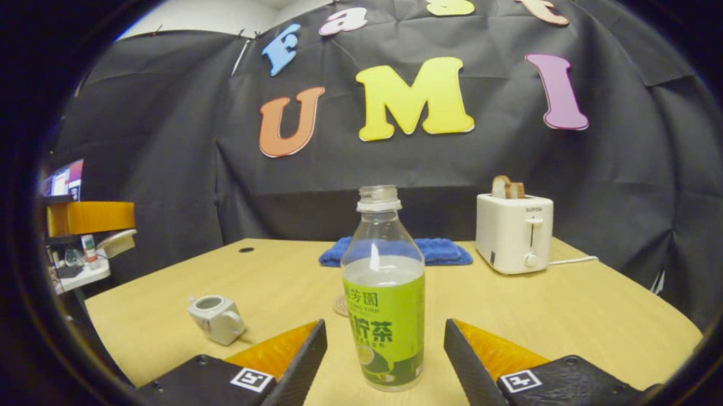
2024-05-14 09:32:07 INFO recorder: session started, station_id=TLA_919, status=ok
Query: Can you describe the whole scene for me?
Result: An open drink bottle with a green label stands on a light wooden table between two gripper jaws. A small white pot, a blue cloth and a white toaster holding bread are also on the table. Behind it, colorful cut-out letters hang on a dark fabric backdrop.
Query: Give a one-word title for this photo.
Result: Tabletop
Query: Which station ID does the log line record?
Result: The station ID is TLA_919.
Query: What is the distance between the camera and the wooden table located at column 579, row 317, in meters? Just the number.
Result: 0.181
